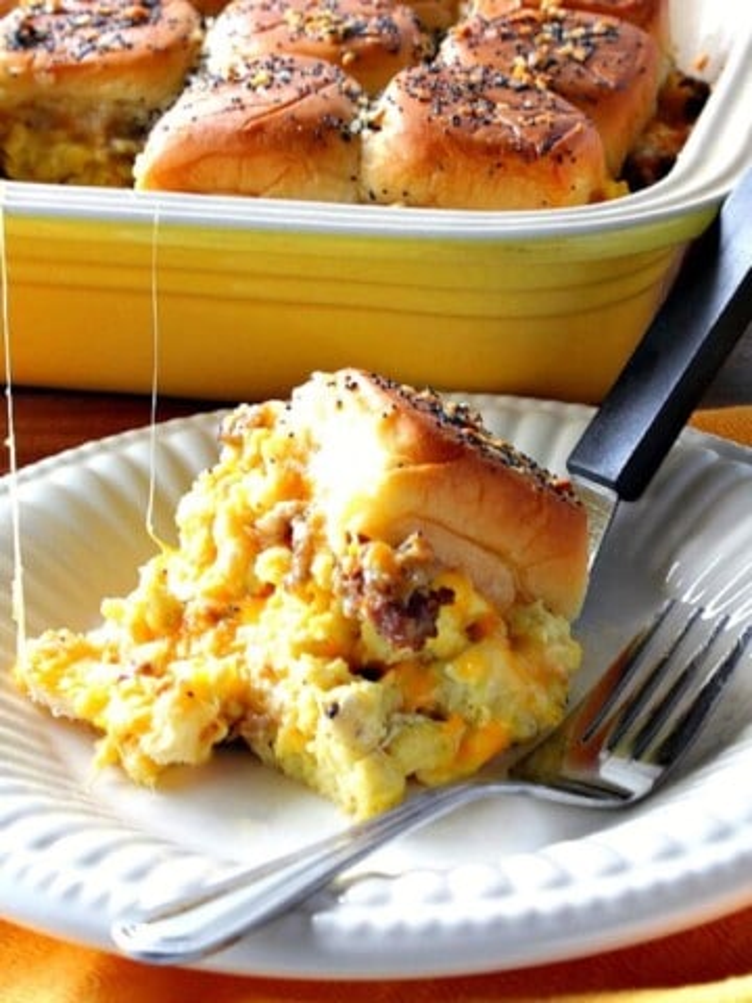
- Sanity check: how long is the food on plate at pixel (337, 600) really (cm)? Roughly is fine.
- It's 11 centimeters long.
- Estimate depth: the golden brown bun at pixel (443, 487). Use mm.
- 534 millimeters from the camera.
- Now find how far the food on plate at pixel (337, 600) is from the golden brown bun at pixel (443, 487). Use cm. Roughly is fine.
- ~3 centimeters
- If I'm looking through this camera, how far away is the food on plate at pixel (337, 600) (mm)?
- Around 531 millimeters.
